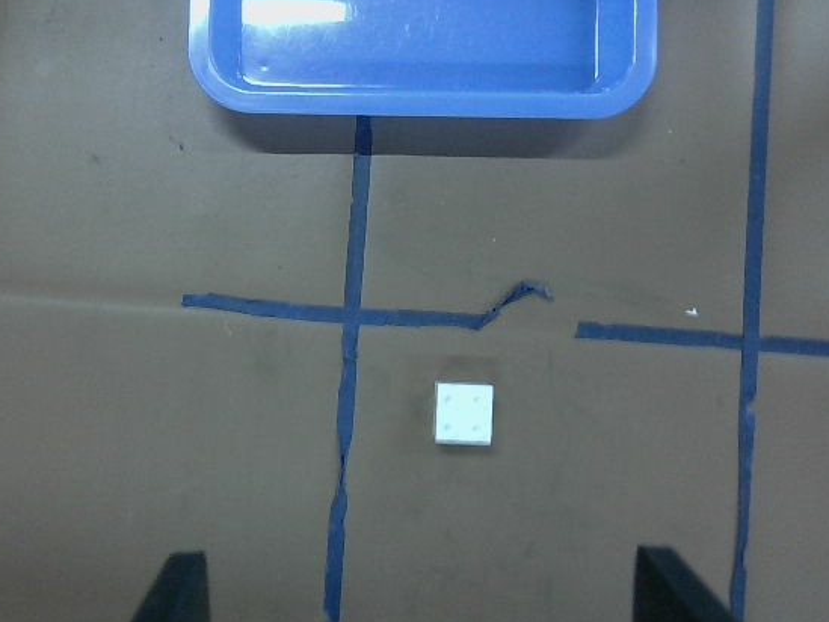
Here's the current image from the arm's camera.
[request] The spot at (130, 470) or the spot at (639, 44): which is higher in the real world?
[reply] The spot at (639, 44)
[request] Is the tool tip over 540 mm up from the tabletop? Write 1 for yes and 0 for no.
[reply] 0
